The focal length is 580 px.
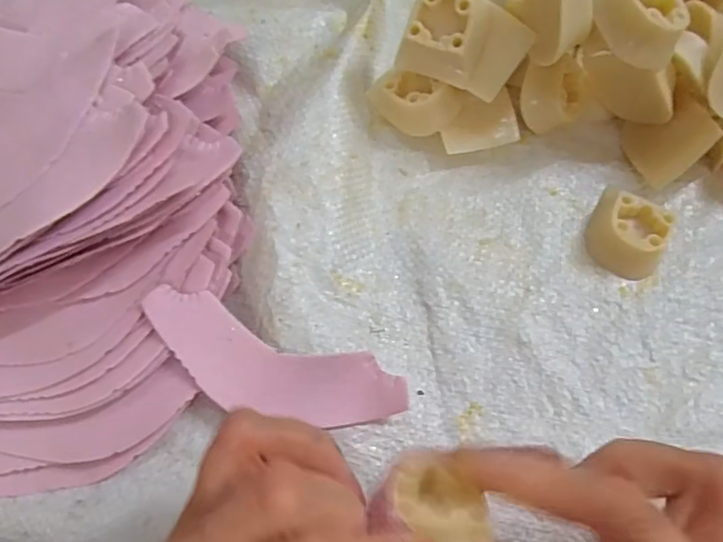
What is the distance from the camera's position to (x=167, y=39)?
25.1cm

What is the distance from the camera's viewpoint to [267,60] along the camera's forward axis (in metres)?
0.315

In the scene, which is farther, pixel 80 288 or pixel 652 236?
pixel 652 236

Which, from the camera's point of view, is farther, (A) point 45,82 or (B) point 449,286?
(B) point 449,286

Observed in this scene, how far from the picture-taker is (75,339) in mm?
247

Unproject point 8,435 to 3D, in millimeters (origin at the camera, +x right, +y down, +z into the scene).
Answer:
(-148, 69, 242)

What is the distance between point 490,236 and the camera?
0.293 metres

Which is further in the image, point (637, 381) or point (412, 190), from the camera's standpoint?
point (412, 190)

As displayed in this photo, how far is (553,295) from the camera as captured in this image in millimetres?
283

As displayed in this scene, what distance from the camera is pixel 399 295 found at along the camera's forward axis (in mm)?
280

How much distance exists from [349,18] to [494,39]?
8.9 cm

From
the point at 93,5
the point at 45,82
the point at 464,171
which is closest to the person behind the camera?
the point at 45,82

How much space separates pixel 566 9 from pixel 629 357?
0.160 meters

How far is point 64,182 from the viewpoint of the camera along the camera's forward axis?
0.716 feet

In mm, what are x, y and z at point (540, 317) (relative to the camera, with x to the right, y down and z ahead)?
(85, 22, 278)

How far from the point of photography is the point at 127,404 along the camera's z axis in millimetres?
242

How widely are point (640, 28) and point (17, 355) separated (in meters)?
0.302

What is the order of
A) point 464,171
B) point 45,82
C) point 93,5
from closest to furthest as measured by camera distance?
1. point 45,82
2. point 93,5
3. point 464,171

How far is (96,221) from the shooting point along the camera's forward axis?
0.713 feet

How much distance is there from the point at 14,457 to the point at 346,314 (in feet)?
0.498

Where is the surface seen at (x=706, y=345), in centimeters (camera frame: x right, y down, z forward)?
(16.3, 3.5, 27.6)

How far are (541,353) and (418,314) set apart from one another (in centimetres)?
6.0

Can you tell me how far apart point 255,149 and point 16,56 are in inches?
4.24
